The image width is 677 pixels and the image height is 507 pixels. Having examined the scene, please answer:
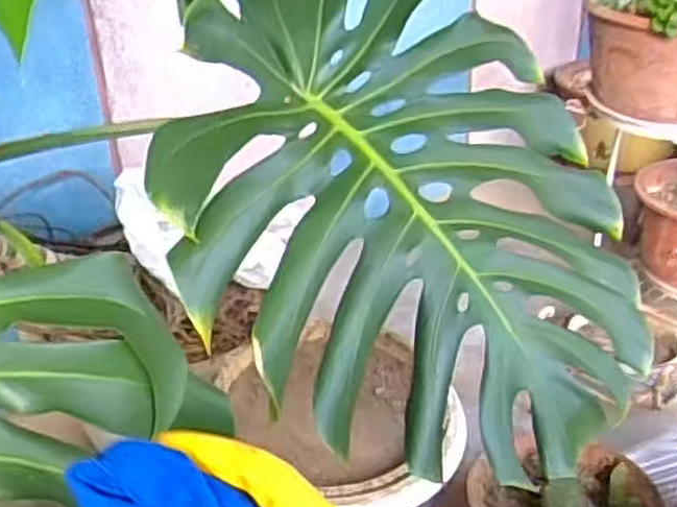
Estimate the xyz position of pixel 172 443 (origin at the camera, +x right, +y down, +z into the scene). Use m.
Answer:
(-0.079, 0.091, 0.394)

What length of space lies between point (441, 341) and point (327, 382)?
0.09 metres

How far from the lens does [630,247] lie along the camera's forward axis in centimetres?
181.1

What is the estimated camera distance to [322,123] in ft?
2.23

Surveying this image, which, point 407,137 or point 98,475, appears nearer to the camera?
point 98,475

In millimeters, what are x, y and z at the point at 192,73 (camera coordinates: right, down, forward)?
(-252, -309, 1444)

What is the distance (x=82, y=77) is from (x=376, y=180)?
830 mm

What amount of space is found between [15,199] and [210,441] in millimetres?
1033

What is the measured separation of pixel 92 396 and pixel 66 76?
0.93m

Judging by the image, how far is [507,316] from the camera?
0.64m

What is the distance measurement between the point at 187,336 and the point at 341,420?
0.59 meters

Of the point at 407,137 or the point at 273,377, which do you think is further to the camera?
the point at 407,137

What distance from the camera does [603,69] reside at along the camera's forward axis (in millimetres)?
1226

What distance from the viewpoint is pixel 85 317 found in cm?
50.4

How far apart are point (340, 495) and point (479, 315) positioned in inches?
11.92

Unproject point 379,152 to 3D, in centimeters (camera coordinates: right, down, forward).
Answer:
(3.2, -8.0, 67.3)

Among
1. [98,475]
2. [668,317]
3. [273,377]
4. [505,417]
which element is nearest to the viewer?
[98,475]

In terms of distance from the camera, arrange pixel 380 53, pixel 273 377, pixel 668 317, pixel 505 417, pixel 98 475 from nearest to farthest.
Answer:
1. pixel 98 475
2. pixel 273 377
3. pixel 505 417
4. pixel 380 53
5. pixel 668 317

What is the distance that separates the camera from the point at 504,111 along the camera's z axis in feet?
2.42

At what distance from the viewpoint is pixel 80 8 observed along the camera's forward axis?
1290mm

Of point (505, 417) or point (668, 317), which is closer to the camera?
point (505, 417)

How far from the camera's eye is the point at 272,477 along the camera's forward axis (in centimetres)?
37.3

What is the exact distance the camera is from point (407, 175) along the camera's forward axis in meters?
0.67
